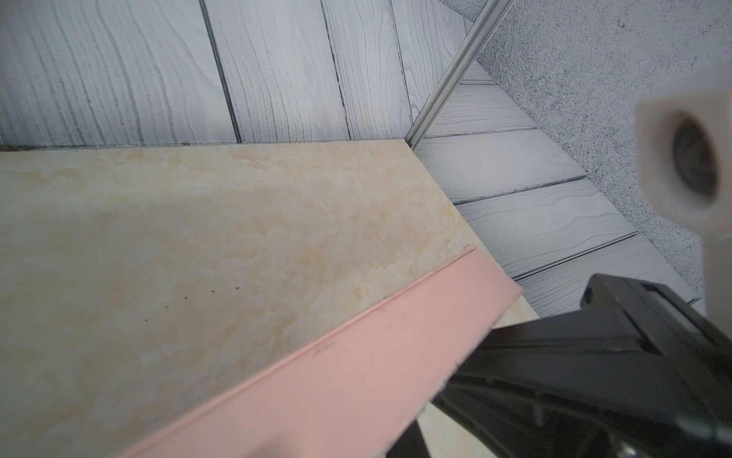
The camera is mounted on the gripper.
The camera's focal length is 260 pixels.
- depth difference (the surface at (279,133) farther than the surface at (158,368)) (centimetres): 20.3
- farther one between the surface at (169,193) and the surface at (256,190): surface at (256,190)
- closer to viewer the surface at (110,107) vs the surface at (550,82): surface at (110,107)
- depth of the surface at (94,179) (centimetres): 26.5
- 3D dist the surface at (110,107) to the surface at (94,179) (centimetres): 7.4
